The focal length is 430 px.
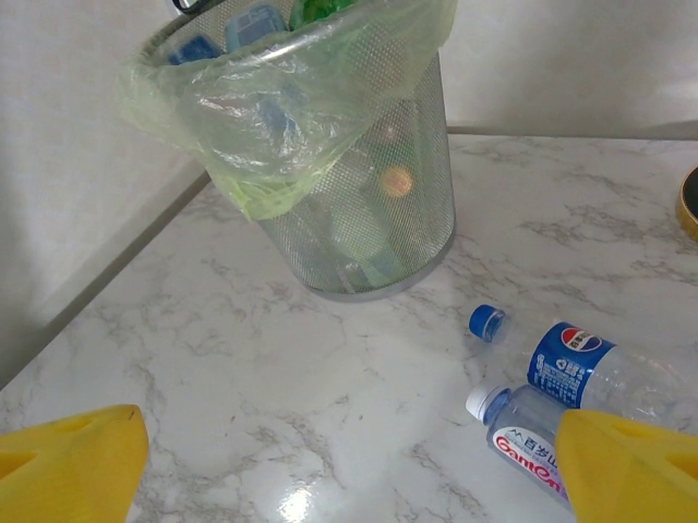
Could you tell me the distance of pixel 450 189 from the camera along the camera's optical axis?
46.2cm

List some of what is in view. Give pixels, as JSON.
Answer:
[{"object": "mesh bin", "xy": [371, 208]}]

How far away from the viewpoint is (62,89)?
0.623 metres

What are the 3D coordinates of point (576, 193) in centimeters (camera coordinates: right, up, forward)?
(25.8, 8.1, 48.3)

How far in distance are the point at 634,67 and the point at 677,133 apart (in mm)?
101

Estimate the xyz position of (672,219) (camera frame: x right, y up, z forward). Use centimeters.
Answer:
(32.0, 4.5, 42.0)

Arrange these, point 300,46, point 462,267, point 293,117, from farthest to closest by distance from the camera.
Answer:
point 462,267 → point 293,117 → point 300,46

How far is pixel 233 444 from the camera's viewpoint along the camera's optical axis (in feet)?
1.339

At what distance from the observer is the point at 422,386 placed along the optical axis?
38.8 cm

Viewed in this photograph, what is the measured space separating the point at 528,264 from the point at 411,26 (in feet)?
0.865

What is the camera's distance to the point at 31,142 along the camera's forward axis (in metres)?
0.603

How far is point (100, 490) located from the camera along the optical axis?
79 mm

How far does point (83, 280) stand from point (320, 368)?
0.497 meters

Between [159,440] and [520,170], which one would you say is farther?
[520,170]

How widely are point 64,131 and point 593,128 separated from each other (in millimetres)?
748

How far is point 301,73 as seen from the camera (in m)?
0.266

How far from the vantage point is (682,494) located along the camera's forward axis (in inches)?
2.37

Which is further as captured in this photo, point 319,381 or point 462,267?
point 462,267
